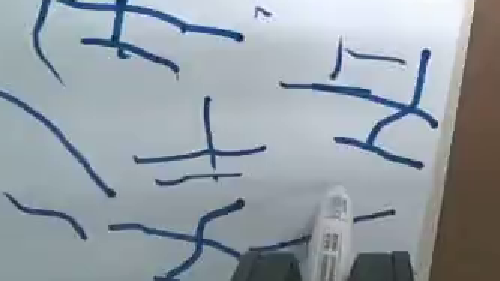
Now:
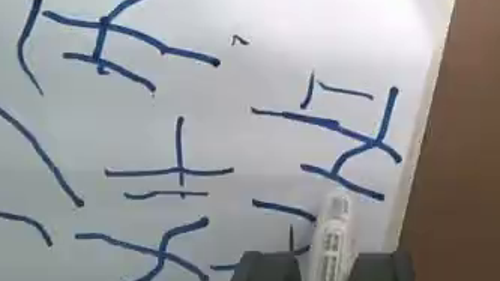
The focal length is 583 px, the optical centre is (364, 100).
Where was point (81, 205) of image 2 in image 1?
[113, 195]
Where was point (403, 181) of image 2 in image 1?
[441, 146]
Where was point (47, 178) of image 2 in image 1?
[75, 170]
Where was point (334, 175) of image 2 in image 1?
[369, 145]
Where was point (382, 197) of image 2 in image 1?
[420, 165]
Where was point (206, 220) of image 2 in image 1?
[241, 201]
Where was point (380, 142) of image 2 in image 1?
[415, 107]
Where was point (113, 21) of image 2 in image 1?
[129, 1]
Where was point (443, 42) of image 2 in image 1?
out of view
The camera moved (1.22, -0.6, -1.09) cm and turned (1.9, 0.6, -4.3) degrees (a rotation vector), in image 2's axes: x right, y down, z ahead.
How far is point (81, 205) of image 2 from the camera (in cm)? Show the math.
Match in image 1: (113, 195)
Lens distortion: small
With the camera's turn undone = (113, 195) rotated by (-1.9, -0.6, 4.3) degrees = (97, 196)
Disparity in x = 97 - 81 = 16 px
Pixels from centre = 97 - 364 = -267 px
Depth = (focal length * move right - pixels from centre * move ahead) / disparity = (583 * 1.22 - (-267) * (-1.09)) / 16 = (711.26 - 291.03) / 16 = 420.23 / 16 = 26.3 cm
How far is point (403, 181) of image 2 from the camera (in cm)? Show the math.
Match in image 1: (441, 146)
Lens distortion: small
With the camera's turn undone = (441, 146) rotated by (-1.9, -0.6, 4.3) degrees = (431, 171)
Disparity in x = 431 - 403 = 28 px
Pixels from centre = 431 - 364 = 67 px
Depth = (focal length * move right - pixels from centre * move ahead) / disparity = (583 * 1.22 - 67 * (-1.09)) / 28 = (711.26 - (-73.03)) / 28 = 784.29 / 28 = 28.0 cm
